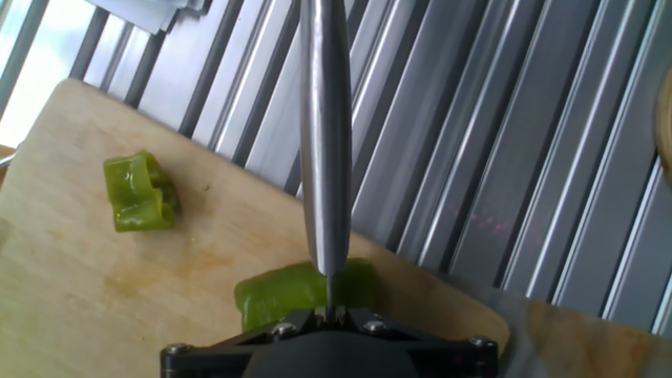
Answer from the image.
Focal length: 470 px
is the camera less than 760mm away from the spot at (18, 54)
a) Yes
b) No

a

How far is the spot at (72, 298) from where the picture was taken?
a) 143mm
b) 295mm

b

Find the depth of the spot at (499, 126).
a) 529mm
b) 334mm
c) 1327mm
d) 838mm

b

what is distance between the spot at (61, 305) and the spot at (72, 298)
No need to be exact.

8mm

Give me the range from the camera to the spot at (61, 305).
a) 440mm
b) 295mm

b

